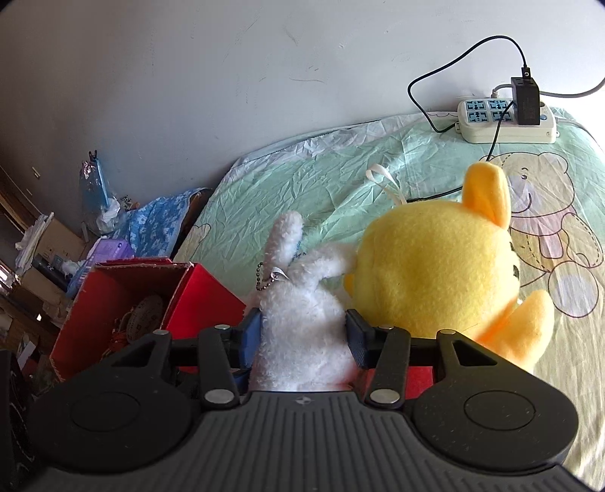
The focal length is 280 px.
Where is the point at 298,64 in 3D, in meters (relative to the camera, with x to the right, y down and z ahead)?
(-0.012, -0.328, 0.439)

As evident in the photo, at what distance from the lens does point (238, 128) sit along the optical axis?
591 millimetres

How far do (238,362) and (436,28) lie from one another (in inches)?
19.67

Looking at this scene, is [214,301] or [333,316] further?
[214,301]

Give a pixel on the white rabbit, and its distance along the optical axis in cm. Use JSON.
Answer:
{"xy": [306, 322], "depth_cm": 13.1}

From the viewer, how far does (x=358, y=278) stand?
0.452 ft

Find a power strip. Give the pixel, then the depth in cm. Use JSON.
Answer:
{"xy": [507, 121], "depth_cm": 30.0}

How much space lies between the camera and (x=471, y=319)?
105 millimetres

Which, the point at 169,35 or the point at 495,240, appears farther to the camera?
the point at 169,35

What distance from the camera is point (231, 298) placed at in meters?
0.27

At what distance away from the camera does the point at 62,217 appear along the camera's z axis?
1.33m

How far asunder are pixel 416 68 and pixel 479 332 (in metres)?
0.45

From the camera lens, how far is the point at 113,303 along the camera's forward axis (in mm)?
386

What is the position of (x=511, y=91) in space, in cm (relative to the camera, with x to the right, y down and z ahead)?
(34.5, -25.8, 32.3)

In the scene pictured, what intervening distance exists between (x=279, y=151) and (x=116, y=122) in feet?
1.77

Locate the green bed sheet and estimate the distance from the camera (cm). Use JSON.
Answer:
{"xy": [303, 174], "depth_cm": 48.6}

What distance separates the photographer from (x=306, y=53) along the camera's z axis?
0.42m

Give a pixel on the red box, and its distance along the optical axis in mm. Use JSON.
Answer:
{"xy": [124, 302], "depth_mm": 404}

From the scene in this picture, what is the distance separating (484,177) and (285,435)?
12.3 cm

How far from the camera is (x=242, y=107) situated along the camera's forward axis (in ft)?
1.78

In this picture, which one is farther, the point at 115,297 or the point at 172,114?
the point at 172,114

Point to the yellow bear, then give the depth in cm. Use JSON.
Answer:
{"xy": [439, 272], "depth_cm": 11.6}
